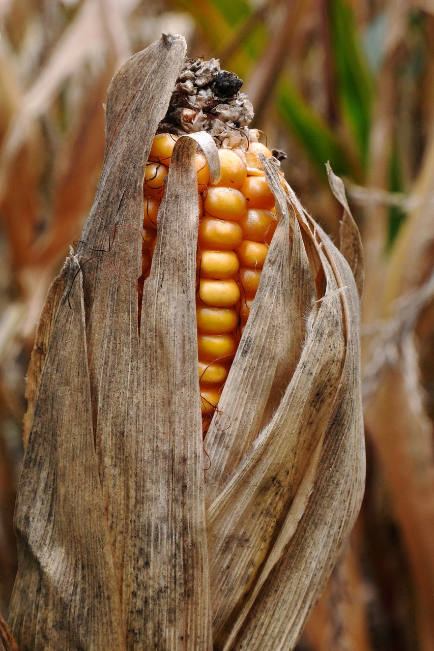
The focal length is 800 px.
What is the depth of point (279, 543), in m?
0.160
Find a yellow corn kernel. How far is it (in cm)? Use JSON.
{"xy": [219, 234], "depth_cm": 15.8}
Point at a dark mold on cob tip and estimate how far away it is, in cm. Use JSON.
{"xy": [208, 104], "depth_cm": 16.2}
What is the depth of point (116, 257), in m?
0.155
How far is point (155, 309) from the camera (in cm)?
15.3
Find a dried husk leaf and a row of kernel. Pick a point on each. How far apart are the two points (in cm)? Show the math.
Dried husk leaf: pixel (348, 232), depth ≈ 18.1 cm
Row of kernel: pixel (220, 280), depth ≈ 16.0 cm
Gap in the image plane ≈ 3.2 cm
Depth gap = 18.1 - 16.0 = 2.1 cm
Total distance = sqrt(gap in the image plane^2 + depth gap^2) = sqrt(3.2^2 + 2.1^2) = 3.8 cm
